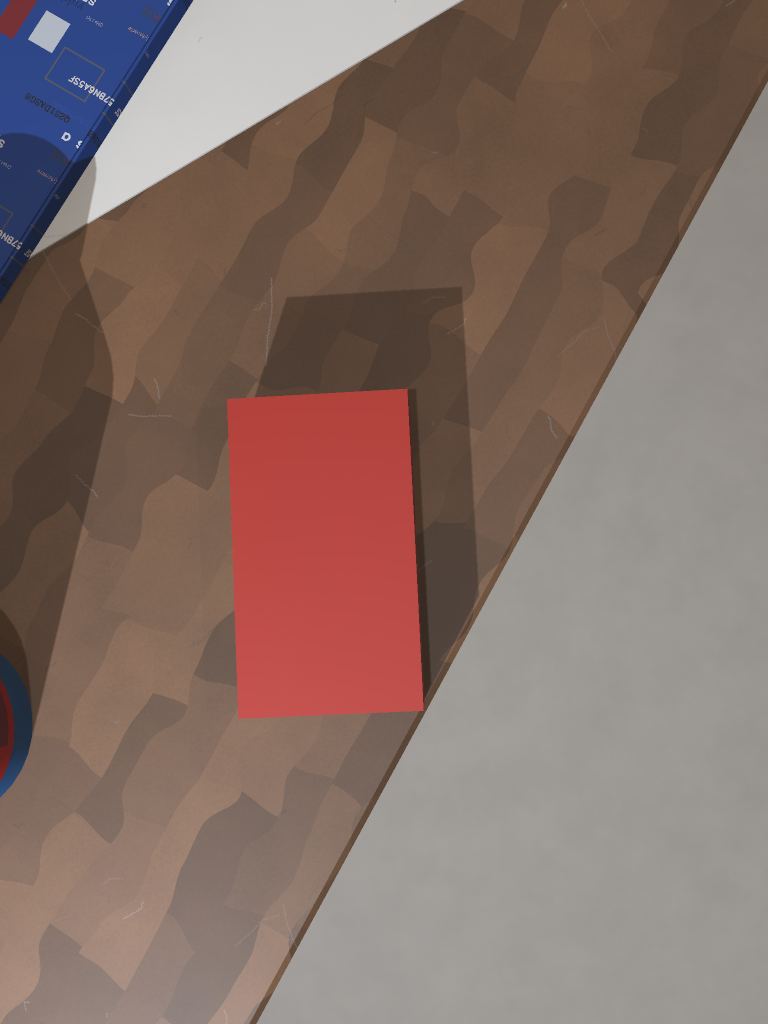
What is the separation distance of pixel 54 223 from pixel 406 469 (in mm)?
149

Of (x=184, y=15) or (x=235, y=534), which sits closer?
(x=235, y=534)

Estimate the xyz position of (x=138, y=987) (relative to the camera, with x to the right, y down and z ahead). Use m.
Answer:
(-0.076, 0.147, 0.328)

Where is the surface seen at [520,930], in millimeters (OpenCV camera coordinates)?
(156, 479, 1215)

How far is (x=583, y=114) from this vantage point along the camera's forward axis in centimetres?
34.5

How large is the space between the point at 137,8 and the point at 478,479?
7.43 inches

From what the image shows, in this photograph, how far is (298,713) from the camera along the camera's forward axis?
29.9 cm

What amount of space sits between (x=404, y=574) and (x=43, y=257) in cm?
16.3

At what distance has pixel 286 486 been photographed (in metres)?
0.305

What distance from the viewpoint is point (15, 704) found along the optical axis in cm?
32.6

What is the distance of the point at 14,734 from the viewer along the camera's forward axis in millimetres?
322

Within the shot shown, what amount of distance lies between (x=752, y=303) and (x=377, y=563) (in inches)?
42.94

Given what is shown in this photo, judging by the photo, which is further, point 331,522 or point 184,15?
point 184,15

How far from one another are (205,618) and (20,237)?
136 mm

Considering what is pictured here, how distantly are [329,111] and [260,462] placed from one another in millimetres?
127

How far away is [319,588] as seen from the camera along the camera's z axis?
0.302 metres

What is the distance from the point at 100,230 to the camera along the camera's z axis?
1.146 feet

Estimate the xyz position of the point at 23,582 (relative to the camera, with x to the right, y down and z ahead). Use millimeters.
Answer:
(-116, 23, 341)

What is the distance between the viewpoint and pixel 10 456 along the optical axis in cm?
34.4

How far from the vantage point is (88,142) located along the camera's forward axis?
1.125ft
